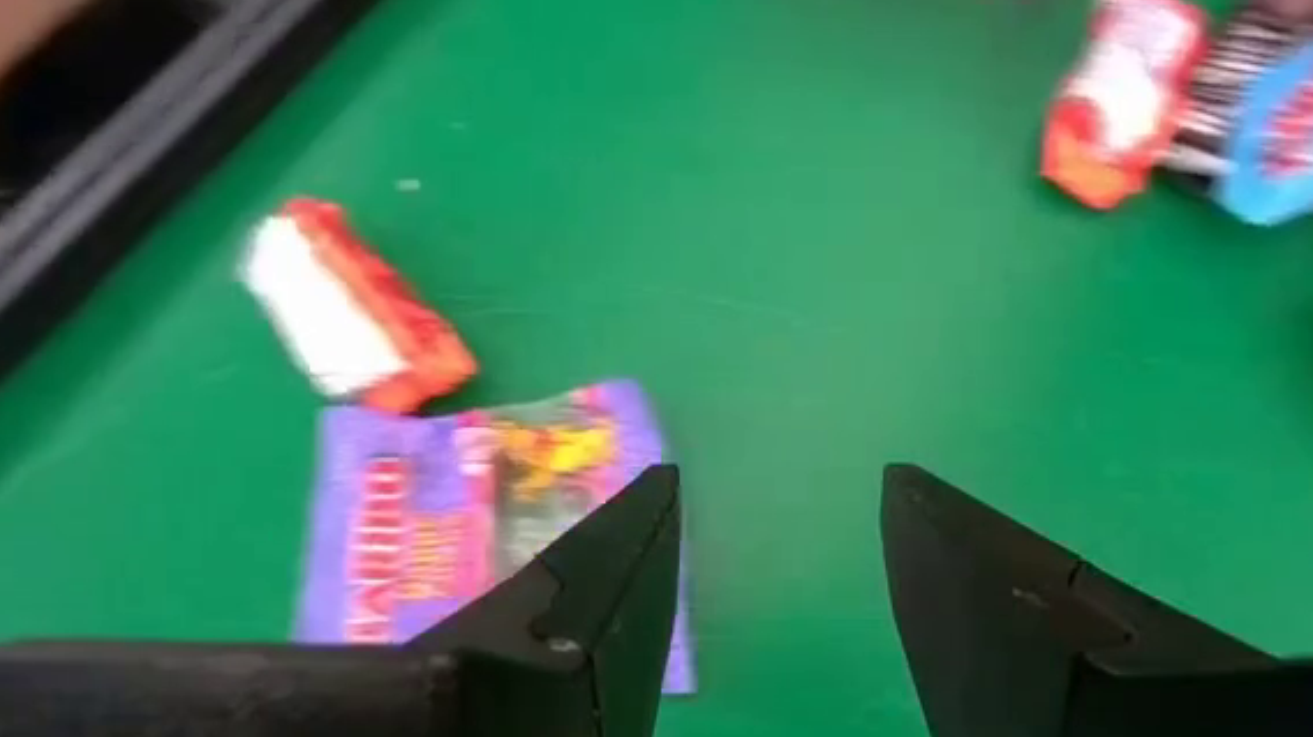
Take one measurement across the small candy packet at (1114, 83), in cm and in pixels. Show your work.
True size ≈ 3.0 cm
Edge pixels: (1075, 69), (1181, 108)
Size in the image = √((1181 − 1075)² + (108 − 69)²) = 113 px
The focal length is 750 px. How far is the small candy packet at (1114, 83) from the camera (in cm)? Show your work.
Depth = focal length × true size ÷ size in the image = 750 × 3.0 ÷ 113 = 19.9 cm
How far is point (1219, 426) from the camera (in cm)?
18.6
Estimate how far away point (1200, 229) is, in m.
0.207
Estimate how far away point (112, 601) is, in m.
0.187
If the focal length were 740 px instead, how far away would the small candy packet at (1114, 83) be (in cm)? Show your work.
Depth = focal length × true size ÷ size in the image = 740 × 3.0 ÷ 113 = 19.6 cm
